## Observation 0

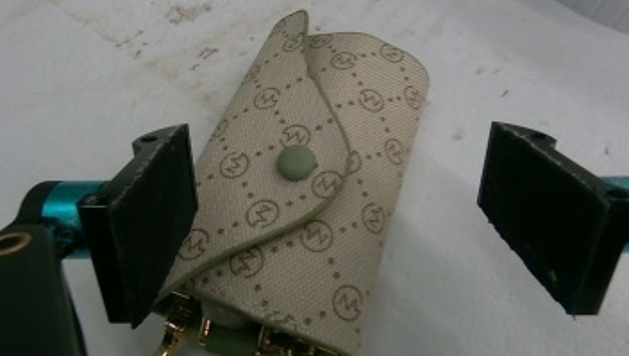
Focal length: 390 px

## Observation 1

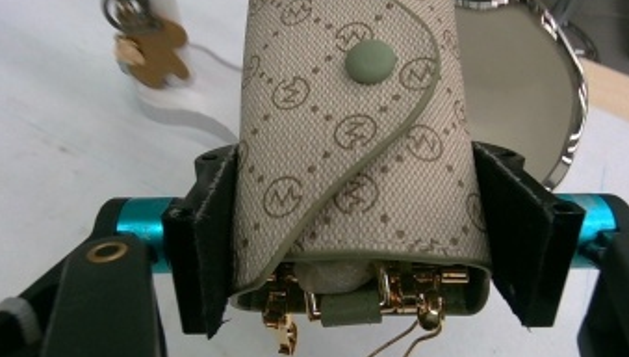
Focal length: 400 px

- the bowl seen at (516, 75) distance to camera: 6.3 inches
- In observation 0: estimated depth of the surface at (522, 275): 4.8 inches
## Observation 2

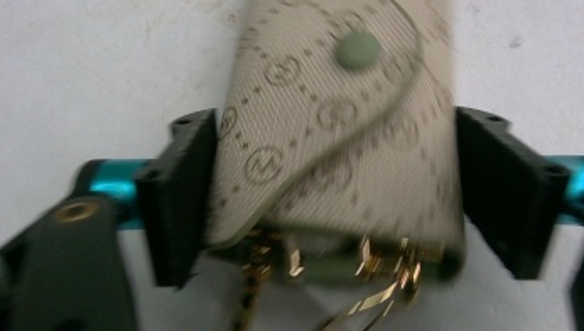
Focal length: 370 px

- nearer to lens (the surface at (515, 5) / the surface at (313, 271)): the surface at (313, 271)
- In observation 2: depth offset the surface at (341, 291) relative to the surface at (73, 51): -1.2 inches
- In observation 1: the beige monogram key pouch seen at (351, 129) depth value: 3.6 inches
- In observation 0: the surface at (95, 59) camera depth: 6.5 inches
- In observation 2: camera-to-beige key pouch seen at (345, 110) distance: 3.3 inches
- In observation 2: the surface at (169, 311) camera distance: 3.7 inches
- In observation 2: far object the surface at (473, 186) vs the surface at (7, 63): the surface at (7, 63)
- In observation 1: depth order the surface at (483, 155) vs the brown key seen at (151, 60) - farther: the brown key seen at (151, 60)
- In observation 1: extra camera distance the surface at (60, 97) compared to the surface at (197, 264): 7.0 inches
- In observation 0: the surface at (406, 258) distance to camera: 4.9 inches
